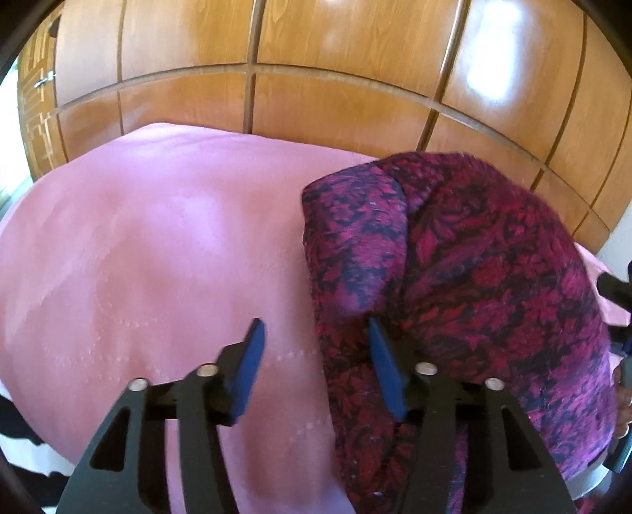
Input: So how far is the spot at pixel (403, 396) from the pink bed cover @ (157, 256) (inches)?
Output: 9.5 inches
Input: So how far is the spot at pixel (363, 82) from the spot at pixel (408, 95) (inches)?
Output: 3.9 inches
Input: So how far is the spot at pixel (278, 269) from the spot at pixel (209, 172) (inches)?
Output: 8.9 inches
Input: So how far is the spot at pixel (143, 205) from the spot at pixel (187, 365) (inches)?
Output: 9.1 inches
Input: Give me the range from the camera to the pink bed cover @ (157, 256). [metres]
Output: 0.208 metres
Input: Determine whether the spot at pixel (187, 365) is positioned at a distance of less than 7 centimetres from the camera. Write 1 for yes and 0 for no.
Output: 0
